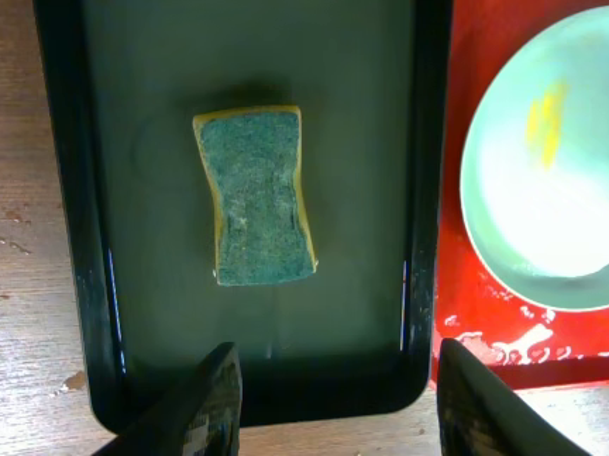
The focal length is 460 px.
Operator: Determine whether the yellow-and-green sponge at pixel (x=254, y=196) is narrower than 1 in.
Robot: No.
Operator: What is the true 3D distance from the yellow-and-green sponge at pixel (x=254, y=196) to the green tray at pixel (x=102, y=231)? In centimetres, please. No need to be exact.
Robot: 9 cm.
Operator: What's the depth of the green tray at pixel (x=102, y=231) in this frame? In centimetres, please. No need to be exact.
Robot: 25 cm.
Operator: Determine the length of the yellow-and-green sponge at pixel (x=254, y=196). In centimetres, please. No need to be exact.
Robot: 9 cm.
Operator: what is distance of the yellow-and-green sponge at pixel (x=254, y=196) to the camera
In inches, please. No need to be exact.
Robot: 9 in.
